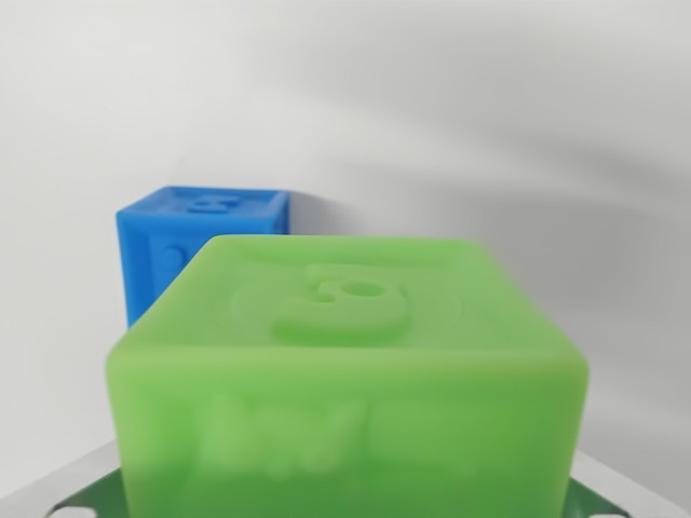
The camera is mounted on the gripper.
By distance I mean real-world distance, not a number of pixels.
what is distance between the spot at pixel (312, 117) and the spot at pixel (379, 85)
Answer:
3 cm
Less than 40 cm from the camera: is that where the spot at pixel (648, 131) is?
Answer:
yes
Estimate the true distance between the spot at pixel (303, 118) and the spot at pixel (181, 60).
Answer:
5 cm
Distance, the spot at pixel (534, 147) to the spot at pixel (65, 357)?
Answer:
24 cm
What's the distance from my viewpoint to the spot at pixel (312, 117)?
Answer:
23 cm
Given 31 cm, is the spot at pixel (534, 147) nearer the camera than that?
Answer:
yes
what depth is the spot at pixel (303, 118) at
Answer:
23 cm
